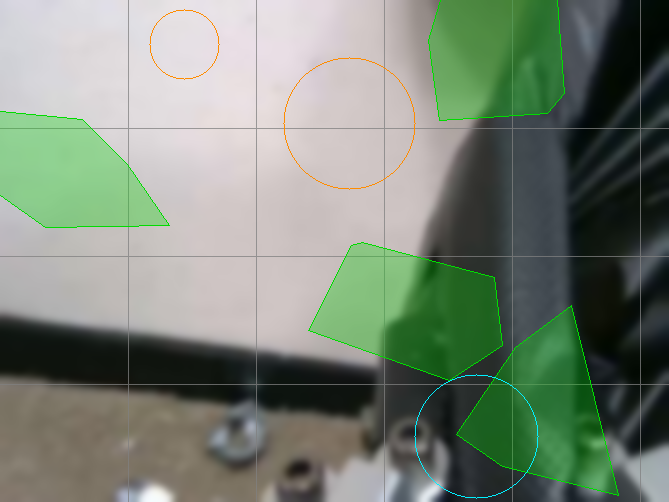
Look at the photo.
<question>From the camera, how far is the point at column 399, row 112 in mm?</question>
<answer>492</answer>
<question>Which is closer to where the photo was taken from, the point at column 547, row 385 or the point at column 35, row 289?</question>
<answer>point at column 547, row 385</answer>
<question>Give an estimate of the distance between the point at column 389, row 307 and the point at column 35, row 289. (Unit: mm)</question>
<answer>318</answer>
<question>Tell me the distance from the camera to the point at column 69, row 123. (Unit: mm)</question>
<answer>486</answer>
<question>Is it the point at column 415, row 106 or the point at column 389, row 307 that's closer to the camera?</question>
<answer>point at column 415, row 106</answer>
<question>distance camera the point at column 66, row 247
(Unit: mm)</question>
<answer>539</answer>
